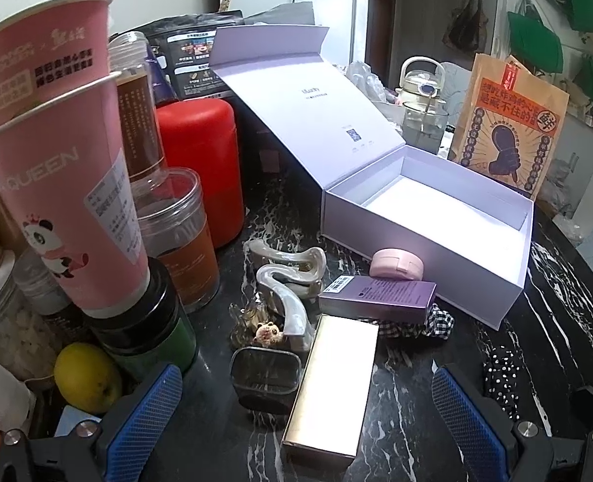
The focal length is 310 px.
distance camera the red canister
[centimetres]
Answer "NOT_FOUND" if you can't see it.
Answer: approx. 27.1 cm
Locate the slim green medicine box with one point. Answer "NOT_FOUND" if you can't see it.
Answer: NOT_FOUND
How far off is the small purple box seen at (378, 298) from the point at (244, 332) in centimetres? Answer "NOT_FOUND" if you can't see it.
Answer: approx. 10.6 cm
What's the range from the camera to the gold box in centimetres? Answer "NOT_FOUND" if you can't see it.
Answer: approx. 17.2 cm
